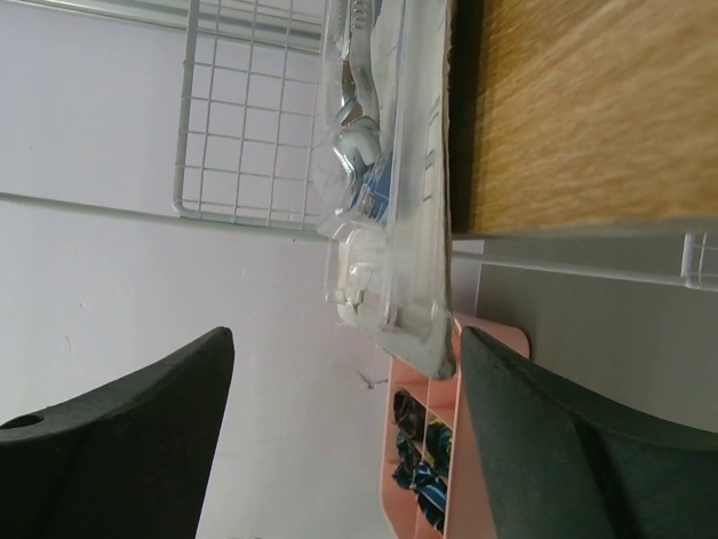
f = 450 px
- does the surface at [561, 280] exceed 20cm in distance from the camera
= yes
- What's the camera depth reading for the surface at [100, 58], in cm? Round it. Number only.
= 55
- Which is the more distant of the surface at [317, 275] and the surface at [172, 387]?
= surface at [317, 275]
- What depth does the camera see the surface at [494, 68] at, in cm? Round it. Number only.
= 7
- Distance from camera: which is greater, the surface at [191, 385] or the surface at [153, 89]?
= surface at [153, 89]
